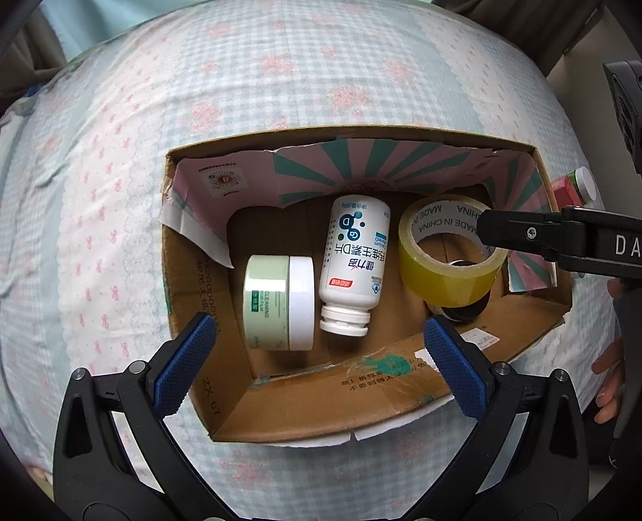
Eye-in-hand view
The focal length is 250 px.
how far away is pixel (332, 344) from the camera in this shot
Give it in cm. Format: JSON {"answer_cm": 20.3}
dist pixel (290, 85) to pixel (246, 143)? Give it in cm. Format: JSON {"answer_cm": 17.3}
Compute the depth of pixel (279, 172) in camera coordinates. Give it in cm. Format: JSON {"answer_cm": 16.2}
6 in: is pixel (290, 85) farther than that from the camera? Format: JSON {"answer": true}
